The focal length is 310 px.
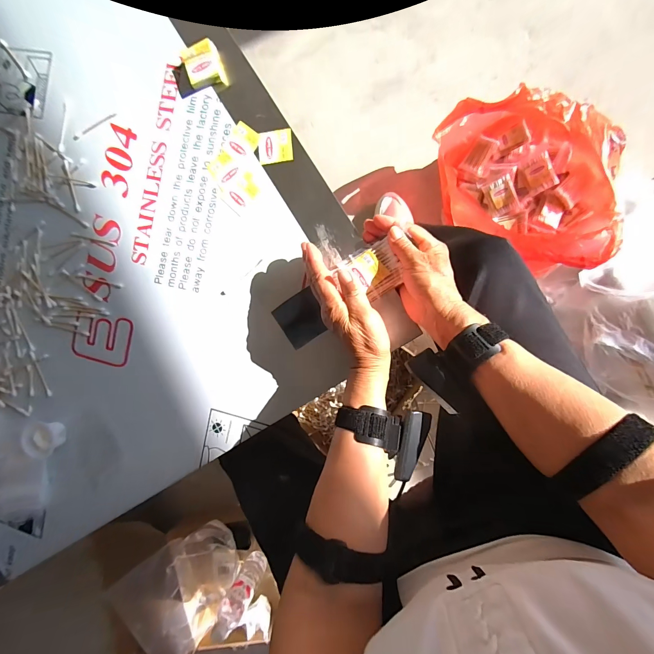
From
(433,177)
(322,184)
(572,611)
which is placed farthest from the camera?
(433,177)

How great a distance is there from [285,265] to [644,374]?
73.0 centimetres

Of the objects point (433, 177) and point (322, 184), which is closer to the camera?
point (322, 184)

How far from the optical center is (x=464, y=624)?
0.168 meters

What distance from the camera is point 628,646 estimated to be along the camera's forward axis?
133 millimetres

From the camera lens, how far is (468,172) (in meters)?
0.730

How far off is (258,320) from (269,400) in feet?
0.346

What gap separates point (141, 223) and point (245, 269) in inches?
6.48

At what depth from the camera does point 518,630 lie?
5.98 inches

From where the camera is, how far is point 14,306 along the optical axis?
0.456 metres

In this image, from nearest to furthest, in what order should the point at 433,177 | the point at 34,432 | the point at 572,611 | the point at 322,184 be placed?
the point at 572,611 < the point at 322,184 < the point at 34,432 < the point at 433,177

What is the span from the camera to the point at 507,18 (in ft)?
2.515

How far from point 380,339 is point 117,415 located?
396 mm

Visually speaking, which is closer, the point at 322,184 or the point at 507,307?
the point at 507,307

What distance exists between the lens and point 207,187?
16.20 inches

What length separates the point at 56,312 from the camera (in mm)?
443

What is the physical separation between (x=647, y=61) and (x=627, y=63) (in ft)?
0.123

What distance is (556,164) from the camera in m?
0.664

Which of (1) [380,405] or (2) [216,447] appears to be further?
(2) [216,447]

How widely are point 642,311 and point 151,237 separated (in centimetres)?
81.8

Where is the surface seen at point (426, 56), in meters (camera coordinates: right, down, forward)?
(0.258, -0.700, 0.808)

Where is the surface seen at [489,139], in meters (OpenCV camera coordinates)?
(0.365, -0.422, 0.699)

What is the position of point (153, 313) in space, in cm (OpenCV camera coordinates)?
(-24.1, -1.9, 43.3)
